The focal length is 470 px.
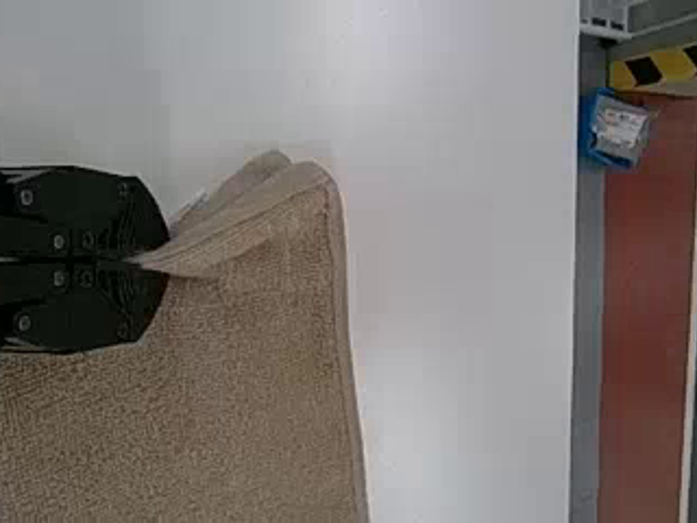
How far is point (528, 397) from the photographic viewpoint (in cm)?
36.5

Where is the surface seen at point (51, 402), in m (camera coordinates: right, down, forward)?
(-0.123, 0.058, 0.189)

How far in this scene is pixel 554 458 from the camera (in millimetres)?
394

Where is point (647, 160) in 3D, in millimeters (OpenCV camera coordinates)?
(1304, -442, 2100)

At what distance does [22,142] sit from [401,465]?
26.7 cm

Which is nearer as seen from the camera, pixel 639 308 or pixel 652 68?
pixel 652 68

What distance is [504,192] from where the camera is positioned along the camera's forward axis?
1.067 ft

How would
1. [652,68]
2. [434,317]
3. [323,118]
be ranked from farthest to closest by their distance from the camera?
1. [652,68]
2. [434,317]
3. [323,118]

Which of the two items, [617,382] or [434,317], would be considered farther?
[617,382]

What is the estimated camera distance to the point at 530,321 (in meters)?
0.36

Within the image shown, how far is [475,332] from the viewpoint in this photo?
0.33 m

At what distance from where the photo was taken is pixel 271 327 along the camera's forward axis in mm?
242

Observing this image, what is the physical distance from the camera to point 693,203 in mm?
2411

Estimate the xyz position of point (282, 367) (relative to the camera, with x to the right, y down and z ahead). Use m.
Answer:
(-0.035, 0.056, 0.248)

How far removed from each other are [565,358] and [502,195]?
0.16m

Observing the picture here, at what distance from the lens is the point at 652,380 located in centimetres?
233.2

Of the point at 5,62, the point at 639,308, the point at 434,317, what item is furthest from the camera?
the point at 639,308

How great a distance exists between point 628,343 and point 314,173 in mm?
2330

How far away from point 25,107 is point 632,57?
6.762 feet

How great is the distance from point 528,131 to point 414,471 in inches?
9.55

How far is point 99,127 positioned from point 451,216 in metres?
0.20

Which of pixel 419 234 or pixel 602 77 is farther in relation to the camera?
pixel 602 77

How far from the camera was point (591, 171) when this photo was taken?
184.7 centimetres
